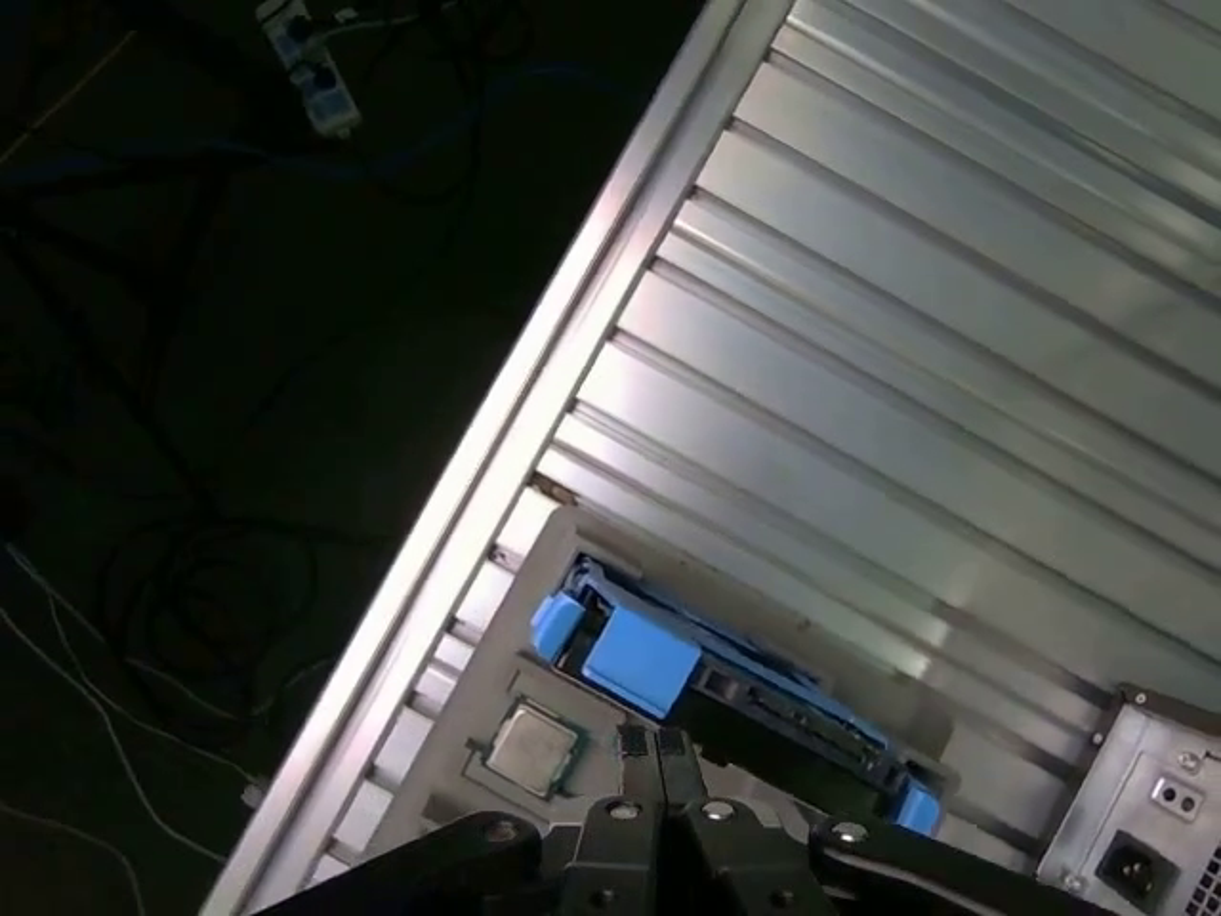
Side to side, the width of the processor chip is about 36 mm.
